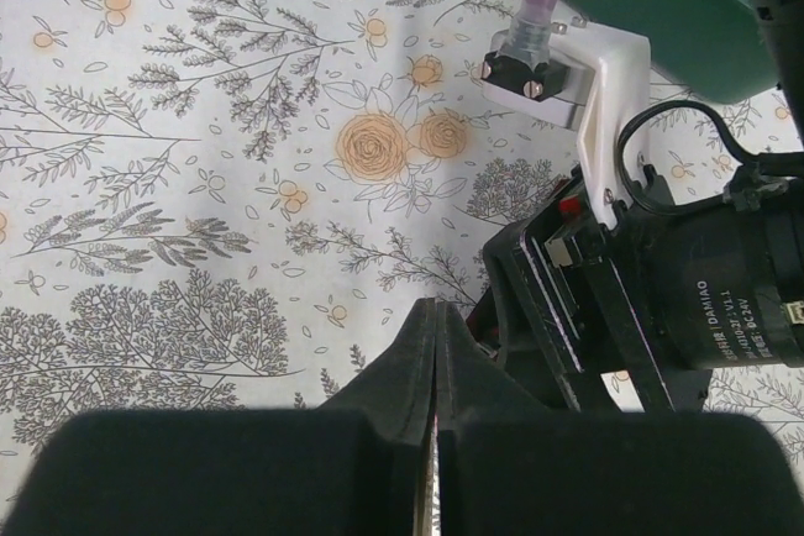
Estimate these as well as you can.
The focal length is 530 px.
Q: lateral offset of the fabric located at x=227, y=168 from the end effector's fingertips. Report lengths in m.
left by 0.115 metres

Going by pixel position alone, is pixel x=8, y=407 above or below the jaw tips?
below

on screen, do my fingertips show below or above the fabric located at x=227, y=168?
below

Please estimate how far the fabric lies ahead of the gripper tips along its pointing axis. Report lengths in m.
approx. 0.130 metres

